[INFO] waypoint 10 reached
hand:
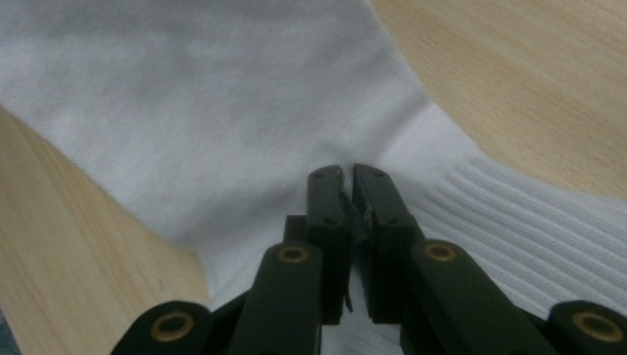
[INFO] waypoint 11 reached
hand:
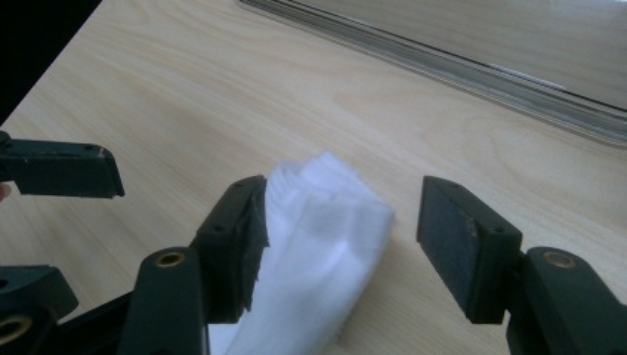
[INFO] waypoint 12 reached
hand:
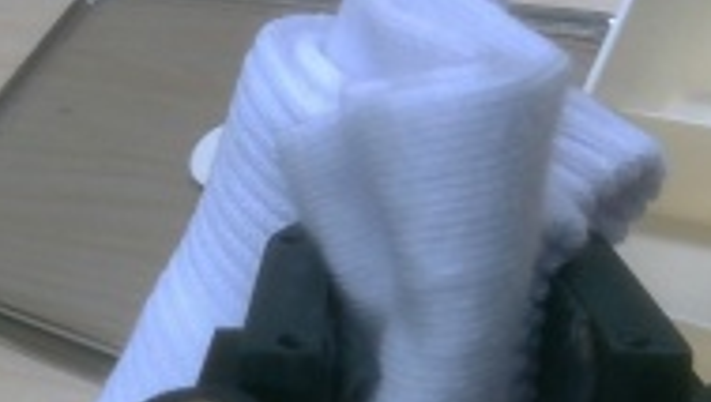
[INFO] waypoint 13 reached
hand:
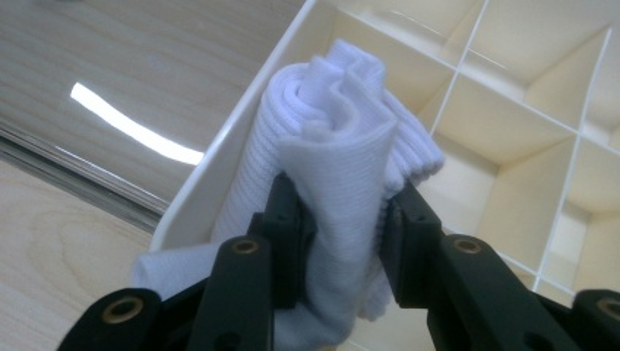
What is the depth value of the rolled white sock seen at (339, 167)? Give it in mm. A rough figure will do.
75 mm
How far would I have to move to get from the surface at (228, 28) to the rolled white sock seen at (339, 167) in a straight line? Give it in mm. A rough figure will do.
143 mm
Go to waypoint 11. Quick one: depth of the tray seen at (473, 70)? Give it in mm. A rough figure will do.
171 mm
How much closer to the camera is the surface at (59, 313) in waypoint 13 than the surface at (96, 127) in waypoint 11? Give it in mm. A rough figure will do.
112 mm
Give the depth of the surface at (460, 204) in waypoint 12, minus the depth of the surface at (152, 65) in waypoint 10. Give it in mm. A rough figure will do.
-61 mm
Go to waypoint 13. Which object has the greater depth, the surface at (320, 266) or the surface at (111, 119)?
The surface at (111, 119)
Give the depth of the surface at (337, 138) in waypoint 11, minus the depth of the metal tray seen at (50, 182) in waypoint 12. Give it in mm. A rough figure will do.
-174 mm
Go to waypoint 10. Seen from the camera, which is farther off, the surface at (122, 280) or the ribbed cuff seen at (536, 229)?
The surface at (122, 280)
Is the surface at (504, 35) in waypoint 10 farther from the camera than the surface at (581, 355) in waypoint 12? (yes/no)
Yes
